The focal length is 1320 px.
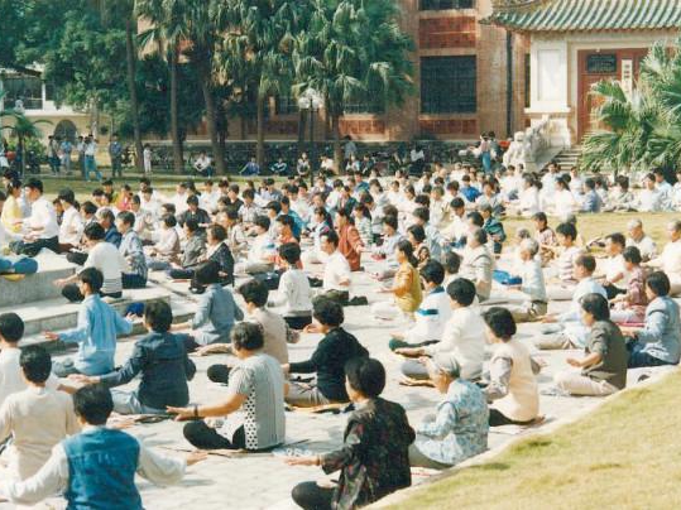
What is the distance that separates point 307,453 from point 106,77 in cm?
4101

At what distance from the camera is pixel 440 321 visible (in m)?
13.8

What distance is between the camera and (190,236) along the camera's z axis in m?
20.6

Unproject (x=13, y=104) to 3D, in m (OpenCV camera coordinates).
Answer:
(-17.66, -8.15, 71.35)

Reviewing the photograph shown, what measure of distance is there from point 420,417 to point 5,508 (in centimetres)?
423

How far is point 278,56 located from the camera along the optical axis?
4363cm

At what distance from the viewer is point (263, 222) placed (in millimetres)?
19487

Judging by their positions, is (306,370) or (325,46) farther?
(325,46)

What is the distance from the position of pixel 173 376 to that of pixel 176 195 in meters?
27.0

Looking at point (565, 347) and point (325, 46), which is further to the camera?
point (325, 46)

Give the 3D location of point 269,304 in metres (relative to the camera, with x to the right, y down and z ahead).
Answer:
(-0.91, 0.64, 17.05)

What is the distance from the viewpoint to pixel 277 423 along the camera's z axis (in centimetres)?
1048

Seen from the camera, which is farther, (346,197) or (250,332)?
(346,197)

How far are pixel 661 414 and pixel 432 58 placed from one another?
3814 cm

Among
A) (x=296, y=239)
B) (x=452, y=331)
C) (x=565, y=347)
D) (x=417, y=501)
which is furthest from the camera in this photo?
(x=296, y=239)

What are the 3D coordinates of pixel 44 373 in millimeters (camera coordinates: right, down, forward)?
(-1954, 781, 8739)

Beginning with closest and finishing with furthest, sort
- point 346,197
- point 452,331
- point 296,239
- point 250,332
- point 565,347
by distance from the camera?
1. point 250,332
2. point 452,331
3. point 565,347
4. point 296,239
5. point 346,197

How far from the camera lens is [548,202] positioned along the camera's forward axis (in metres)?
29.5

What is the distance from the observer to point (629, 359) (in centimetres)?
1338

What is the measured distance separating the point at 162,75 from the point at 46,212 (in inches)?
1077

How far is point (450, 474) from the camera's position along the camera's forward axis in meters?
9.28

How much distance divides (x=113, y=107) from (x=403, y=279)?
116 ft

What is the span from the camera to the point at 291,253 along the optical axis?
1528 centimetres
